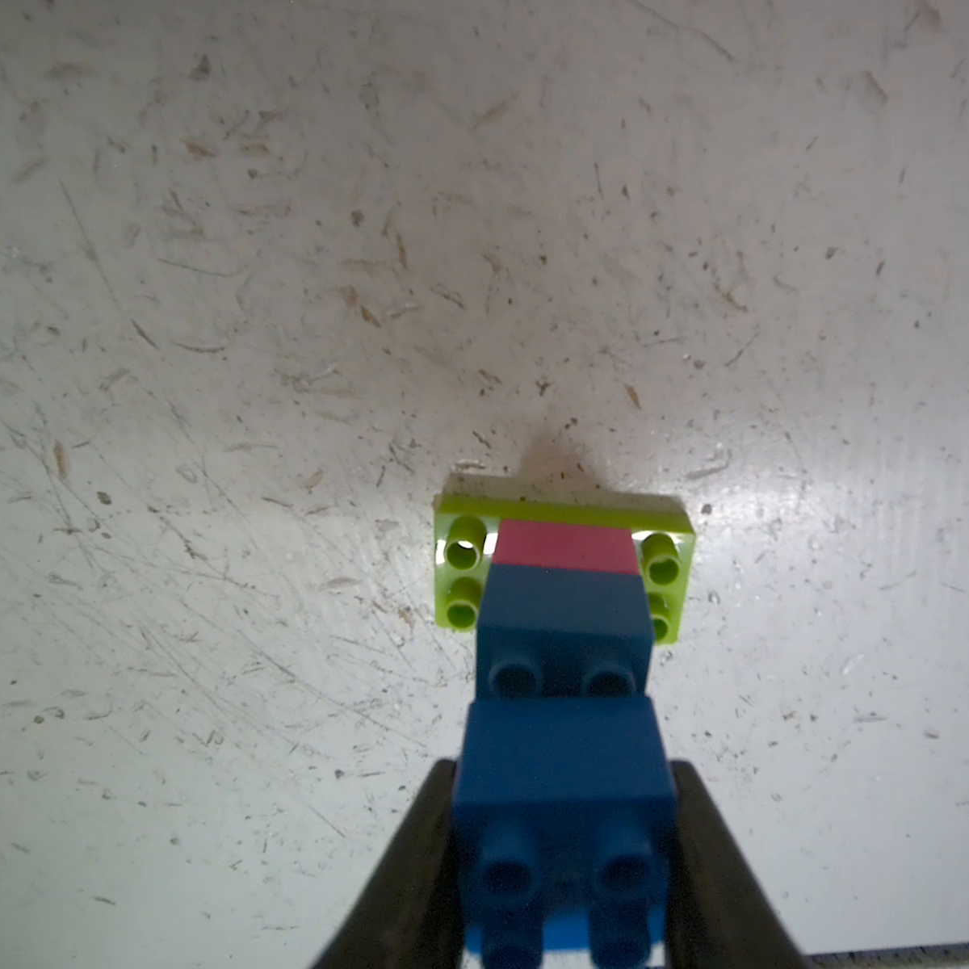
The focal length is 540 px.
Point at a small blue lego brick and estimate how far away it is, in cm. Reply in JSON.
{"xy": [564, 785], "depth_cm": 7.4}
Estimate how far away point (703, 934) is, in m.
0.064
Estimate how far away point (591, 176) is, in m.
0.109
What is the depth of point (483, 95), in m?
0.104
